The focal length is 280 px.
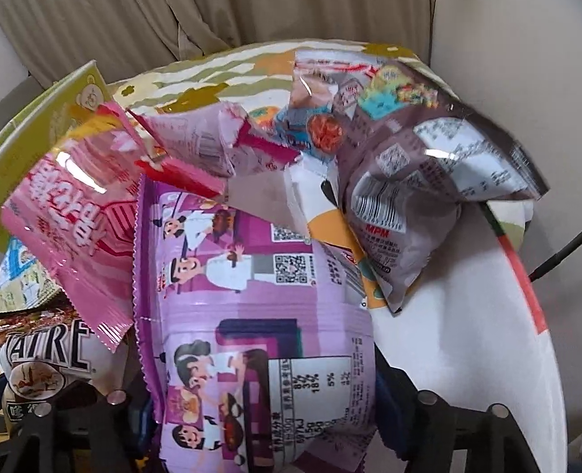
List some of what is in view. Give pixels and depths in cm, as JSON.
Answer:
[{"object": "purple bag", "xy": [260, 324], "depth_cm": 6.7}, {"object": "grey-brown bag", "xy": [426, 190], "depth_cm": 10.6}]

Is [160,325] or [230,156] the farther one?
[230,156]

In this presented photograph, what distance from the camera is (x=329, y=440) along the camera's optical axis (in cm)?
7.0

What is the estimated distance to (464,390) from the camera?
104 mm

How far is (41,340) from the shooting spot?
0.279 feet

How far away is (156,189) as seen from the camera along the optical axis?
0.326ft

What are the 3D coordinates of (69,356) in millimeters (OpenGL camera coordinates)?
(-103, -52, -87)

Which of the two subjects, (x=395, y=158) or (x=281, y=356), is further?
(x=395, y=158)

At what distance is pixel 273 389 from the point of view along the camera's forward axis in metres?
0.058

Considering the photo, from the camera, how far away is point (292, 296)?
7.2cm

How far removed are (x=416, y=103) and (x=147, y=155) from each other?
0.434 feet

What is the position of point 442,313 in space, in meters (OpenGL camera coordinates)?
(0.091, -0.043, -0.141)

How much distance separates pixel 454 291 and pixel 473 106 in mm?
971

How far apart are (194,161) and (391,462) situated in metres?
0.220

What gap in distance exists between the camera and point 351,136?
0.126m

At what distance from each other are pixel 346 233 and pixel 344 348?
12.7 centimetres

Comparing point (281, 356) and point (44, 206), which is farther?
point (44, 206)

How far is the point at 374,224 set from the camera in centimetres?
12.4
